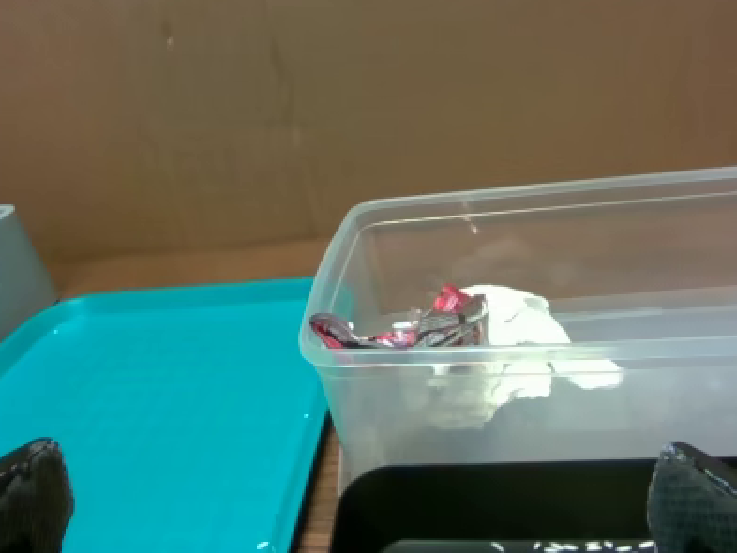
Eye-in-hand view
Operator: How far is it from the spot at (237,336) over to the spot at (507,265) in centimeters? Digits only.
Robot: 21.9
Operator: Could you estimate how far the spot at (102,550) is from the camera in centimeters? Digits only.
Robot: 32.1
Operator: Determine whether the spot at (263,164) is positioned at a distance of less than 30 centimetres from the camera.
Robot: No
